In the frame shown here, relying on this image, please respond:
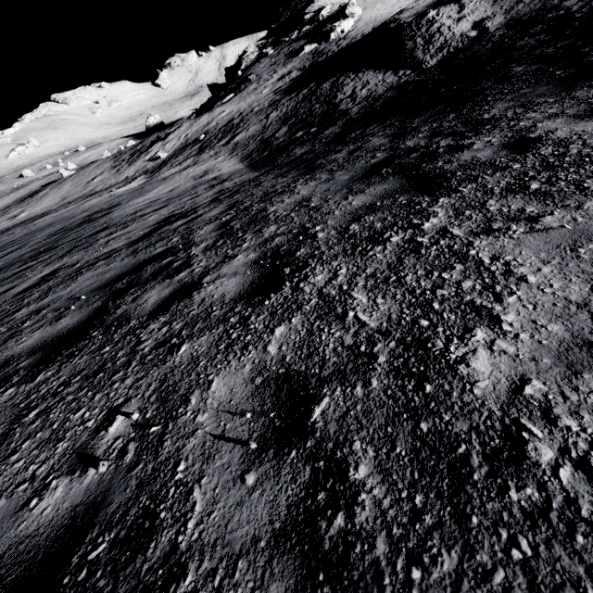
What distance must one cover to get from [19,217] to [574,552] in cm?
4057

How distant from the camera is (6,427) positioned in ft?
6.53

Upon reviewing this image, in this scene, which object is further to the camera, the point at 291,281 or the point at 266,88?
the point at 266,88

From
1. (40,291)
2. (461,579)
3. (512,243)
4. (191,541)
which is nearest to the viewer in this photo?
(461,579)

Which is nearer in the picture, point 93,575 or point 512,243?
point 93,575

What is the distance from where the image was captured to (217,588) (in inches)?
35.9

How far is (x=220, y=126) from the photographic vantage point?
25781 mm

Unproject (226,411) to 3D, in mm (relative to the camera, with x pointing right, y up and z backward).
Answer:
(-350, -578, -1484)

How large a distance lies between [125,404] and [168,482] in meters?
0.72

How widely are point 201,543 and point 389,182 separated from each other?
403 cm

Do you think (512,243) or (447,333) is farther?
(512,243)

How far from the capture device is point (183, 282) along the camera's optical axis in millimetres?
3271

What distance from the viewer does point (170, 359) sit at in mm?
2021

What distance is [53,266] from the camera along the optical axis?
686 centimetres

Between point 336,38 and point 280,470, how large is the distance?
4670cm

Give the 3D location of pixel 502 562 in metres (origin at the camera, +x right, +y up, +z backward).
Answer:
(0.53, -0.69, -0.77)

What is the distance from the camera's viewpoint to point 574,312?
1317 millimetres

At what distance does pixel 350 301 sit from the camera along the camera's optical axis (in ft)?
6.28

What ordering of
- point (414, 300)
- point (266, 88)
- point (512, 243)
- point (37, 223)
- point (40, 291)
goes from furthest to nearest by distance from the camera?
point (266, 88), point (37, 223), point (40, 291), point (512, 243), point (414, 300)

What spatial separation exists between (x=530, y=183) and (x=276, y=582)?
3.12m

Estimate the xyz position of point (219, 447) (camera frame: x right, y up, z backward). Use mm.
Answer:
(-347, -675, -1329)

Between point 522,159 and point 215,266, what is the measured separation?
3.37 m

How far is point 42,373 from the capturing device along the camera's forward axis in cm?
250
